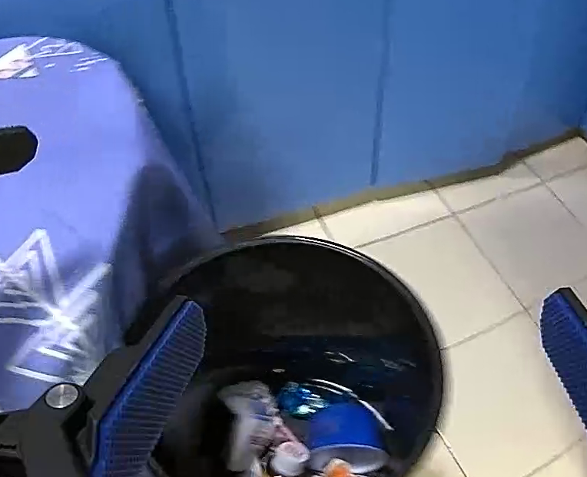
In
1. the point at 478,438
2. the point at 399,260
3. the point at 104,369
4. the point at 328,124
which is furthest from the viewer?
the point at 399,260

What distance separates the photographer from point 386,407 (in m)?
0.460

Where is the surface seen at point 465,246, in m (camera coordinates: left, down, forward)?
(-0.383, 0.025, 1.015)

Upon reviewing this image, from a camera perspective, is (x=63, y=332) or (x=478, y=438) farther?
(x=478, y=438)

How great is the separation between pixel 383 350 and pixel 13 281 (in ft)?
0.993

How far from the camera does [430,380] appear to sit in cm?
29.9

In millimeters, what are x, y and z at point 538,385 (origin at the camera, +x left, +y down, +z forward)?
(-450, 298, 783)

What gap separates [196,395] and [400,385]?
0.690 ft

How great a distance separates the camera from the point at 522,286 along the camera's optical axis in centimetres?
93.1

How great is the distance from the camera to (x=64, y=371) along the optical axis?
23.3 centimetres

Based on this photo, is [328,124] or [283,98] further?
[328,124]

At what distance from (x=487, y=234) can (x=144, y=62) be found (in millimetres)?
817

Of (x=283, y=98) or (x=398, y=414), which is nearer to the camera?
(x=398, y=414)

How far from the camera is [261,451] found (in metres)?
0.465

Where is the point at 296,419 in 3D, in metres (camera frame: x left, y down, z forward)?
(0.003, 0.199, 0.495)

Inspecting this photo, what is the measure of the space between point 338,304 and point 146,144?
0.207 m

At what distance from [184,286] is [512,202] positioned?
3.189ft

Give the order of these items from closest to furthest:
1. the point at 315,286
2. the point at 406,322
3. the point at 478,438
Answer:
1. the point at 406,322
2. the point at 315,286
3. the point at 478,438

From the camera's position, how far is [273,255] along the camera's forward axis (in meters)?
0.374

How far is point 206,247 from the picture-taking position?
18.67 inches

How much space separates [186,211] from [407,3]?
22.60 inches

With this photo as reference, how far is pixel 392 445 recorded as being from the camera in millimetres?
443

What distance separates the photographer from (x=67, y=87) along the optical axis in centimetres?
40.5
